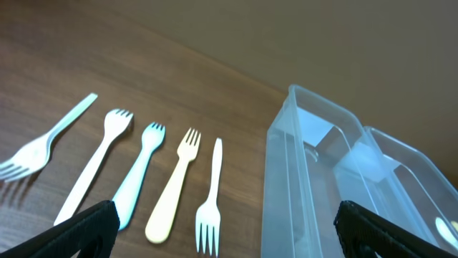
**Question:** how much further forward from the gripper tips to the containers at <300, 178>
In cm, please.
**Answer:** 10.1 centimetres.

**Question:** Tell me the gap between the fingertips and the forks at <175, 187>. In cm, please.
**Answer:** 17.8 centimetres.

**Question:** Left or right: where is the containers at <300, 178> relative to the jaws?
**Answer:** Right.

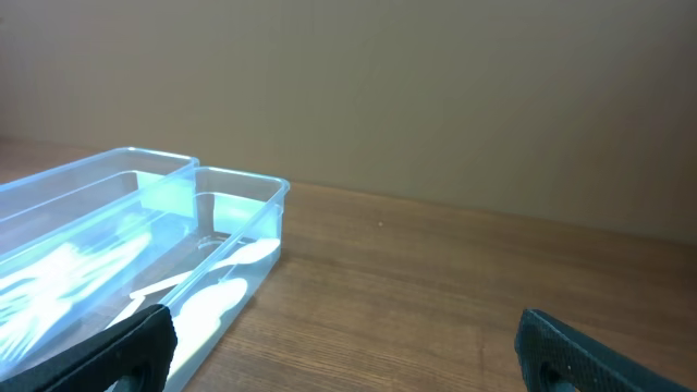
**Question:** how much further forward from the gripper tips to the containers at <164, 250>
In cm, please.
**Answer:** 29.2 centimetres.

**Question:** Left or right: where is the containers at <164, 250> relative to the jaws?
**Answer:** Left.

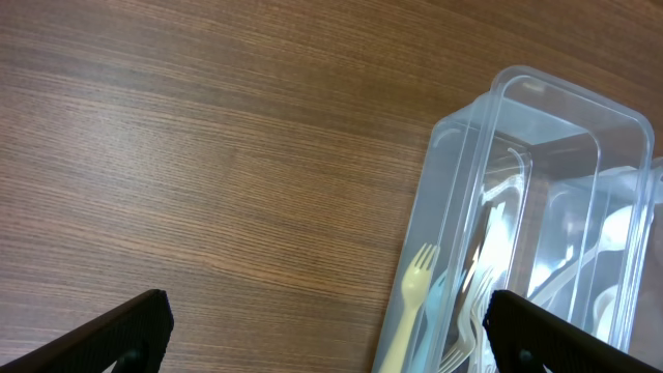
**Question:** how much further forward from the gripper tips to the fork container at <519, 207>
In cm, please.
**Answer:** 21.3 centimetres.

**Question:** Left or right: where is the fork container at <519, 207> relative to the jaws?
**Answer:** Right.

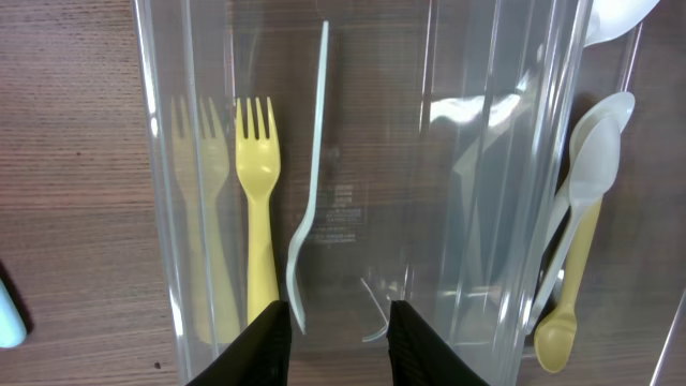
**Question:** how much further forward from the gripper tips to the pale white fork at <311, 183>
In cm, please.
**Answer:** 12.9 centimetres.

**Question:** Left or right: where is the pale white fork at <311, 183> relative to the jaws?
**Answer:** Left.

